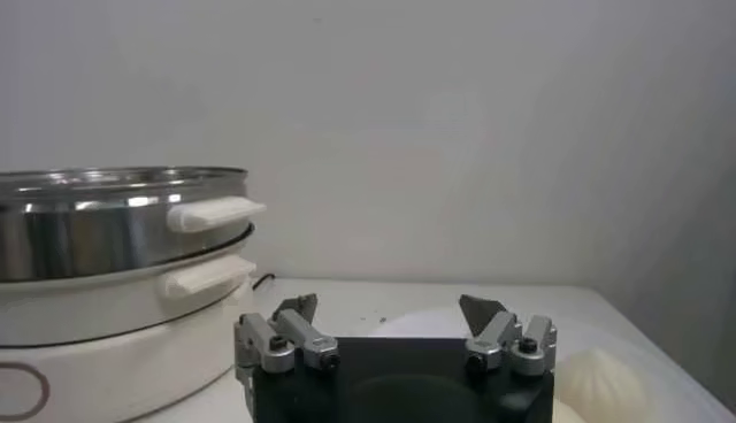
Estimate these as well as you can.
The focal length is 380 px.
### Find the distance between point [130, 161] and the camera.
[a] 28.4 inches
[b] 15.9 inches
[a]

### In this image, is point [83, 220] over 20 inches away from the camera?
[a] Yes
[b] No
[b]

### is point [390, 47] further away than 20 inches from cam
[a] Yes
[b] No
[a]

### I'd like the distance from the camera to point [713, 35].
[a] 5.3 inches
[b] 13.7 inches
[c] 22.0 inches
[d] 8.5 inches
[c]

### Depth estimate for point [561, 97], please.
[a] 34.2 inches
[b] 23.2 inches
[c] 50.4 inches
[b]

